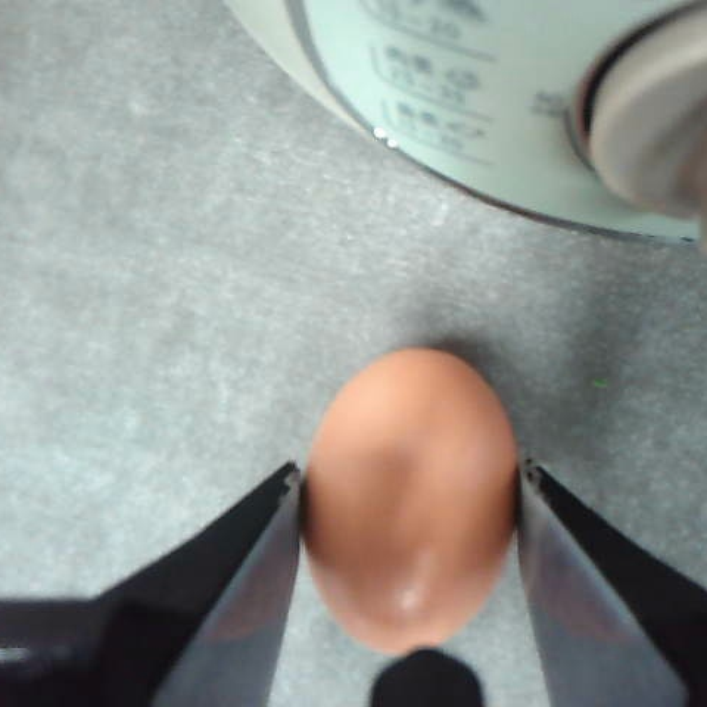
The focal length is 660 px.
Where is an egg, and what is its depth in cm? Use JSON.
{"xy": [411, 477], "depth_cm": 11.1}
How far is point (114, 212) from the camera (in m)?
0.172
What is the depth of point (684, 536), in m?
0.145
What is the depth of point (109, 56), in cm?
17.9
